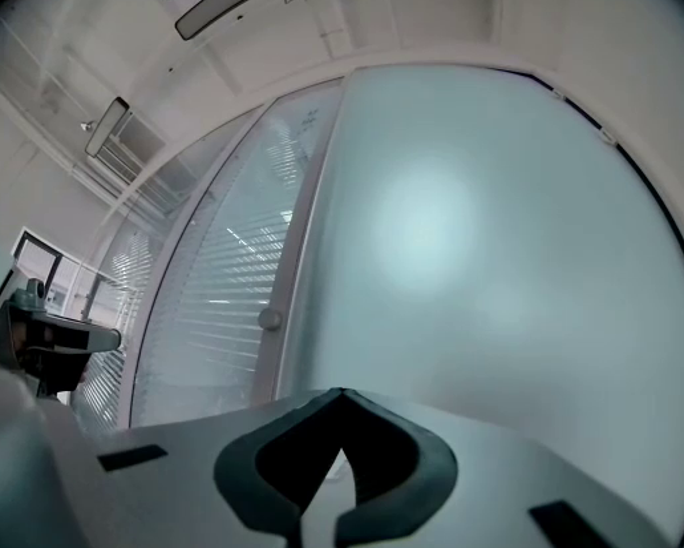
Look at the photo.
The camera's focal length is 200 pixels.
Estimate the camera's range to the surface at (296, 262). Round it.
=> About 30 centimeters.
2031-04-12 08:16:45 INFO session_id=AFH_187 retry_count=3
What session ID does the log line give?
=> AFH_187
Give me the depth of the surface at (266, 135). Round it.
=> About 64 centimeters.
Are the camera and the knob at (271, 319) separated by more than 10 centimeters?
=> Yes.
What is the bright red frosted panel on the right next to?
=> The frosted panel is pale blue-green, not red, and it is next to a glass panel with a round knob.
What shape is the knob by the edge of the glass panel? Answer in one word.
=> Round
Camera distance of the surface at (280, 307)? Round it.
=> About 27 centimeters.
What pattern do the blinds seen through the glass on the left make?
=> Horizontal stripes
